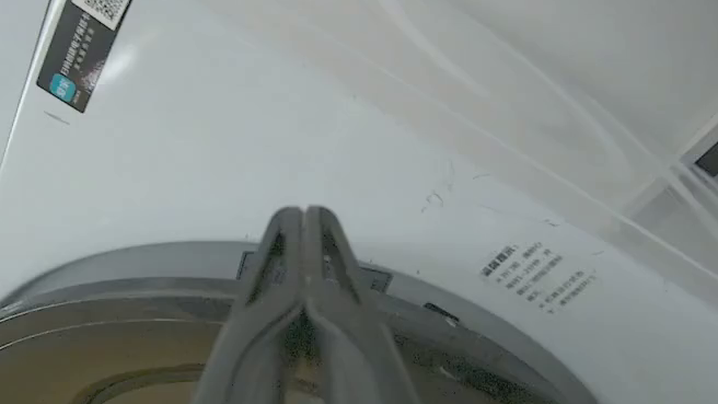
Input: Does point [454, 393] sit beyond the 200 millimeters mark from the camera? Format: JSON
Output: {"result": true}
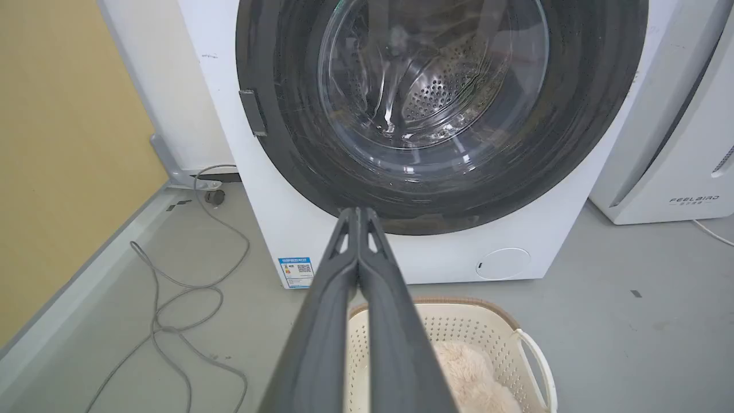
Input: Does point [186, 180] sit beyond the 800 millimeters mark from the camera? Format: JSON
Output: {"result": true}
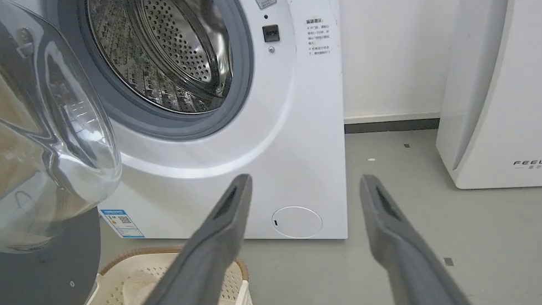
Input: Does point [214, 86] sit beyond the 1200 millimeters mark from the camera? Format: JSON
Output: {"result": false}
